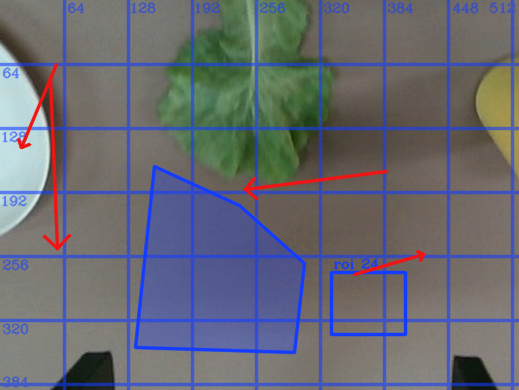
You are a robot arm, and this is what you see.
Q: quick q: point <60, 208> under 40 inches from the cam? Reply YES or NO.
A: YES
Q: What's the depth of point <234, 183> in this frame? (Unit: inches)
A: Approximately 18.0 inches.
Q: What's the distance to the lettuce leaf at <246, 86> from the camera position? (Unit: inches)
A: Looks like 15.7 inches.
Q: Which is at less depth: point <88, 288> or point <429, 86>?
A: The nearer one is point <429, 86>.
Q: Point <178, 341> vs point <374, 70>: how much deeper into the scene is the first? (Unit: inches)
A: Point <178, 341> is farther by 5.5 inches.
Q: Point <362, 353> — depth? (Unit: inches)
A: That's 20.9 inches.
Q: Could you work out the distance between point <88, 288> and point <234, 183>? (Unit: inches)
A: Looks like 6.6 inches.
